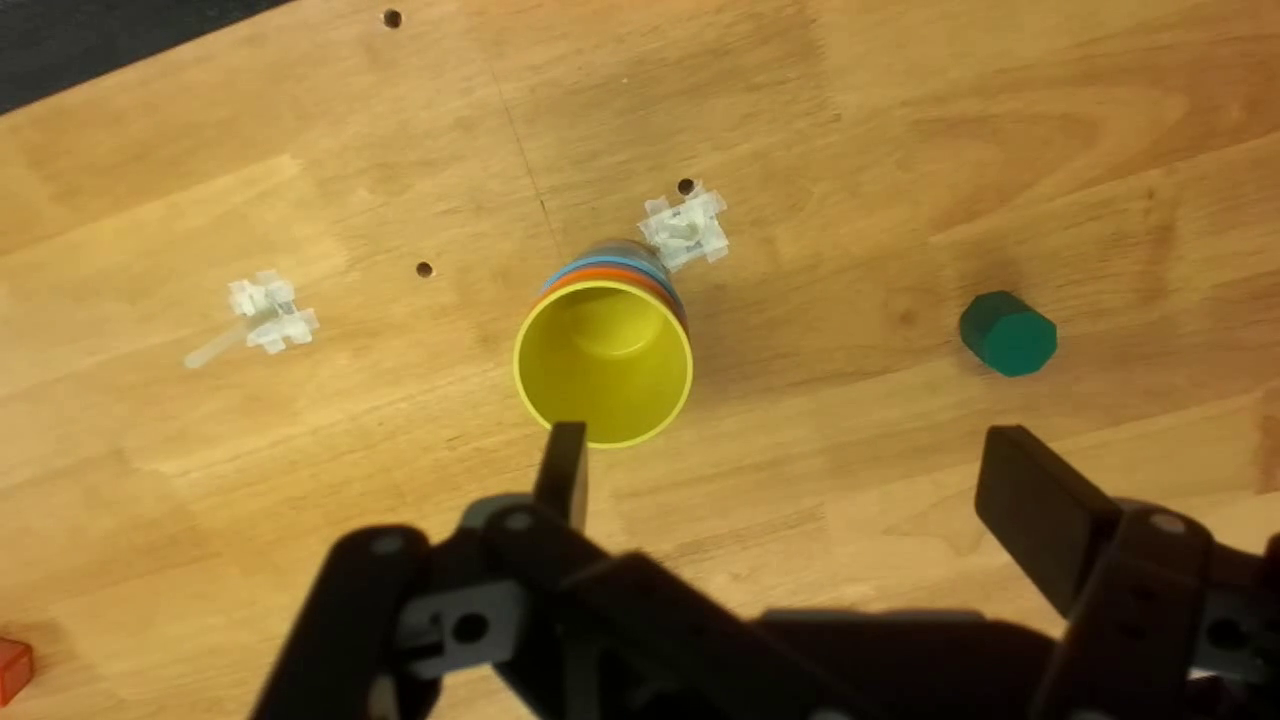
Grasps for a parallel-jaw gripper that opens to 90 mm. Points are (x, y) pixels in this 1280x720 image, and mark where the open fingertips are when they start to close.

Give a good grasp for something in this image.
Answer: [[960, 365], [1037, 287]]

